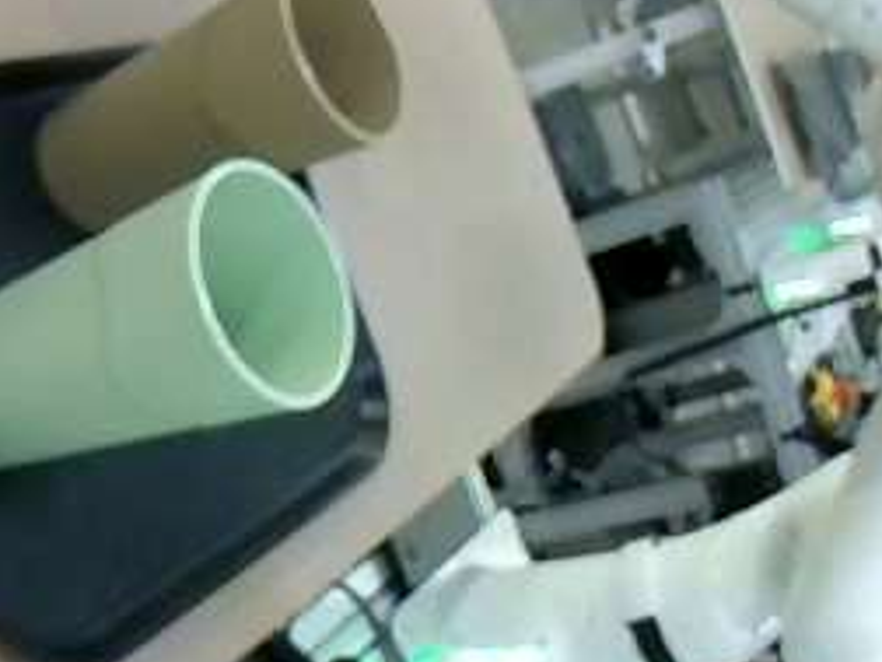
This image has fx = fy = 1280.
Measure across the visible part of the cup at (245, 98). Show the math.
Real size ~ 16.7 cm
Endpoints: (58, 203), (379, 24)
Size in the image = sqrt((379 - 58)**2 + (203 - 24)**2) = 368 px
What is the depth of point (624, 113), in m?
2.974
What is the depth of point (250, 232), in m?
0.462
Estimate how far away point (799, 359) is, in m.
2.150
